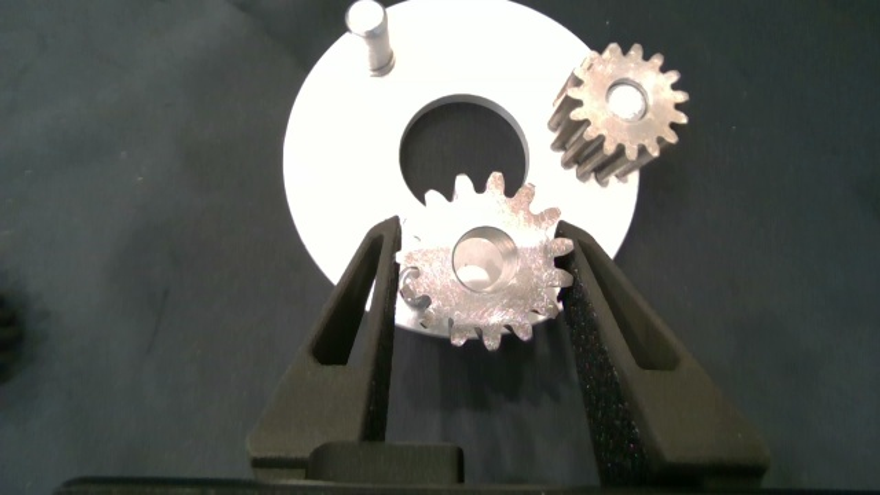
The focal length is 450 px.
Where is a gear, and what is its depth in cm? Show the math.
Position in the image: (477, 270)
Edge pixels: (481, 338), (488, 179)
Size in the image = √((488 - 481)² + (338 - 179)²) = 159 px
Actual size ≈ 3.8 cm
Depth = focal length · actual size / size in the image = 450 · 3.8 / 159 = 10.8 cm
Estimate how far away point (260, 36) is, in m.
0.181
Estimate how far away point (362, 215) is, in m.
0.166
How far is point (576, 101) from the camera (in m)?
0.147
